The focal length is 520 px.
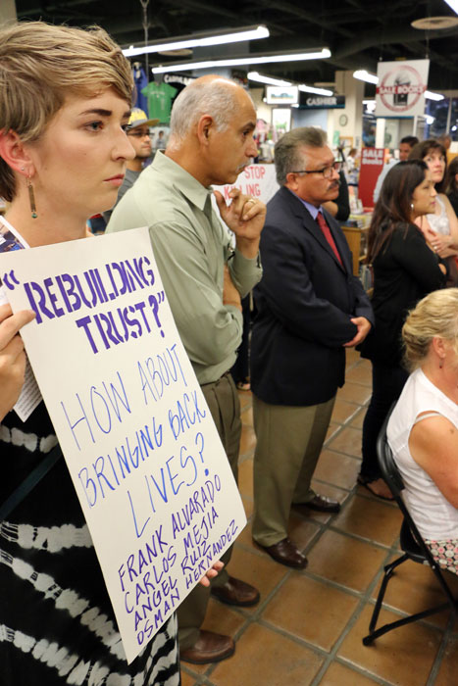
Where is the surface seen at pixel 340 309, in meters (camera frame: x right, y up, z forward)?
(0.50, 0.15, 2.29)

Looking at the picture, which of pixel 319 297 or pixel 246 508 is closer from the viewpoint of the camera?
pixel 319 297

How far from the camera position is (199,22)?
11328 mm

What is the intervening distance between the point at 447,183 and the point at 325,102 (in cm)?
1077

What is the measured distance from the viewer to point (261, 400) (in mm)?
2355

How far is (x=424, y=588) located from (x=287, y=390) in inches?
40.7

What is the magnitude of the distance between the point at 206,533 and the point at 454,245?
3071mm

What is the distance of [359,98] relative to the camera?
16.5 metres

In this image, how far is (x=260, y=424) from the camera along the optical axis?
2.39 meters

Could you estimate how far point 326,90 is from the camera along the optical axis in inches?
650

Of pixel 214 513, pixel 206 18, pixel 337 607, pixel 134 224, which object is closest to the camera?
pixel 214 513

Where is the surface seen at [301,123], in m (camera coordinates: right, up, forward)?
(2.41, 7.27, 17.11)

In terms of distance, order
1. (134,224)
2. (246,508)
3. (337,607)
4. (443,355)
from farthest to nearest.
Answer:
(246,508) > (337,607) > (443,355) > (134,224)

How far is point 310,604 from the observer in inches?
84.7

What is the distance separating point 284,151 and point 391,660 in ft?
6.92

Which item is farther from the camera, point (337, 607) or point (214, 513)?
point (337, 607)

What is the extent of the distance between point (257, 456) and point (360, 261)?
408 cm

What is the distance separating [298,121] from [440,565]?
57.8ft

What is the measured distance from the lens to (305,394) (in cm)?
226

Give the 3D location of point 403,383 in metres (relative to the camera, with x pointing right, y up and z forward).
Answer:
(0.94, -0.22, 2.76)

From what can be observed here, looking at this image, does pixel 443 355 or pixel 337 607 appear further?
pixel 337 607

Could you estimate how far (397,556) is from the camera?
7.96 ft

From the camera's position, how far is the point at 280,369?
2246 mm
